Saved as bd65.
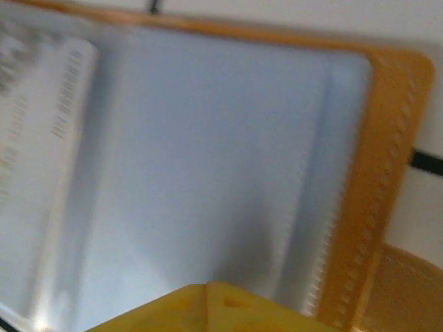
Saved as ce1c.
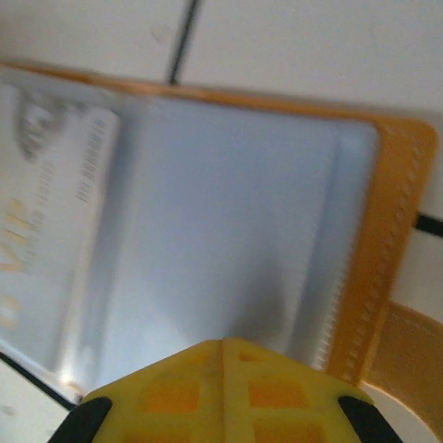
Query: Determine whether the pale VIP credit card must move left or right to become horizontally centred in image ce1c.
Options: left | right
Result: right
